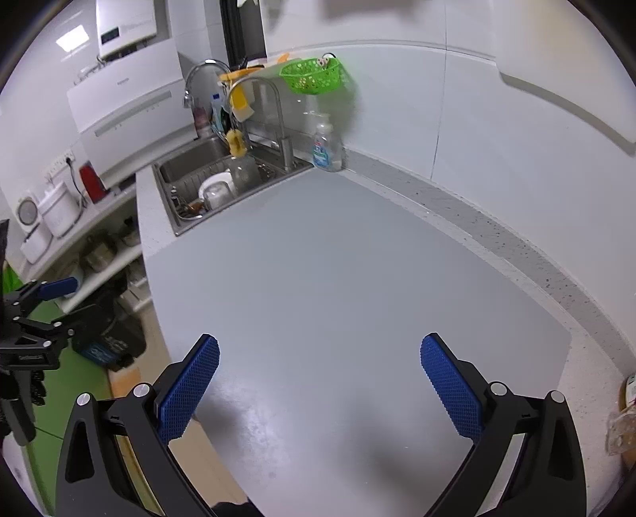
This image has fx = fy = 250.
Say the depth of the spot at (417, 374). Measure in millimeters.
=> 264 millimeters
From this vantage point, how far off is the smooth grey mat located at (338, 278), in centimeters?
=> 36.9 centimeters
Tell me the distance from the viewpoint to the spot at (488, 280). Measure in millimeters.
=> 341 millimeters
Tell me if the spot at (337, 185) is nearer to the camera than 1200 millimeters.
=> Yes
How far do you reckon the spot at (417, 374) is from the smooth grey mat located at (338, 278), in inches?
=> 7.2 inches
